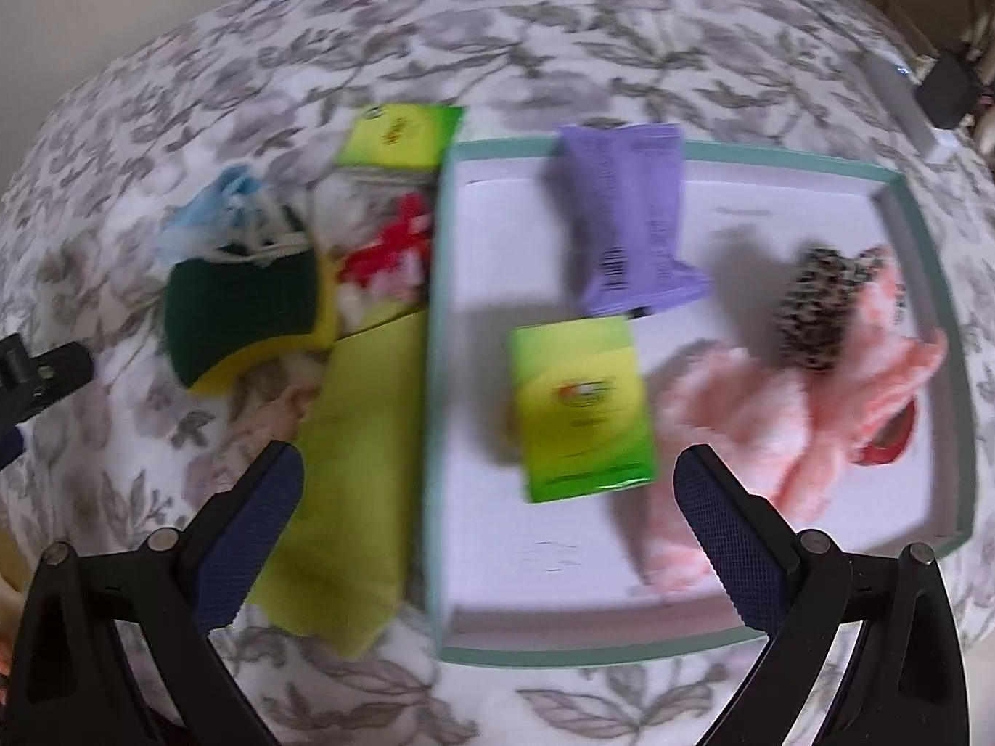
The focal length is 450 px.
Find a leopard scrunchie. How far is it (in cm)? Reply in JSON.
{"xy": [815, 304], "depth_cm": 15.0}
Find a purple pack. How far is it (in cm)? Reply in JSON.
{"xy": [628, 223], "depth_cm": 18.0}
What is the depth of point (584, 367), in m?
0.15
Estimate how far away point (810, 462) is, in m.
0.13
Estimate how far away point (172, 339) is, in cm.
19.3
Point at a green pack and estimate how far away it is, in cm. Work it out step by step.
Location: (578, 406)
Endpoints: (513, 418), (644, 396)
Apparent span = √((644 − 513)² + (418 − 396)²) = 133 px
Actual span ≈ 4.8 cm
Depth = focal length × actual span ÷ apparent span = 450 × 4.8 ÷ 133 = 16.2 cm
